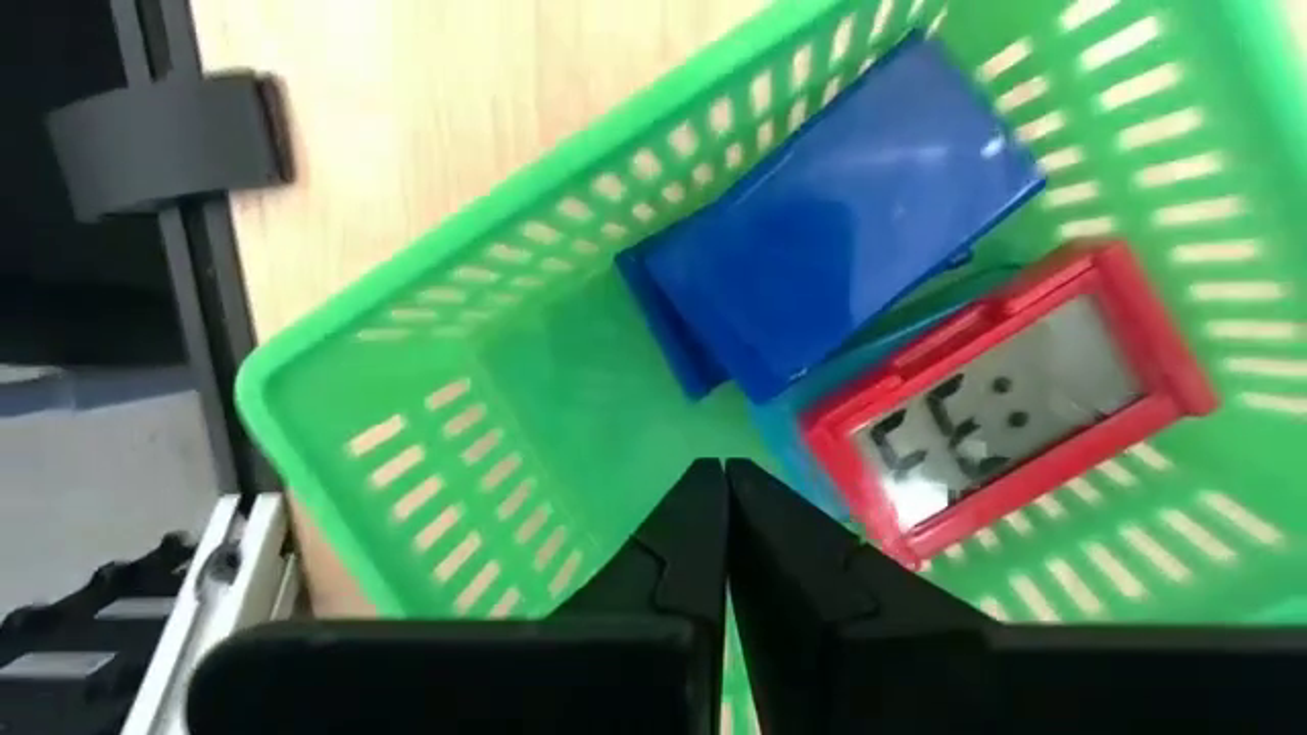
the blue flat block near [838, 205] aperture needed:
3.3 cm.
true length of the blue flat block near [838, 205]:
6.9 cm.
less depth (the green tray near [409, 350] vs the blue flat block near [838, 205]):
The blue flat block.
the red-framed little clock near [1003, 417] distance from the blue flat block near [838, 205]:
4.6 cm.
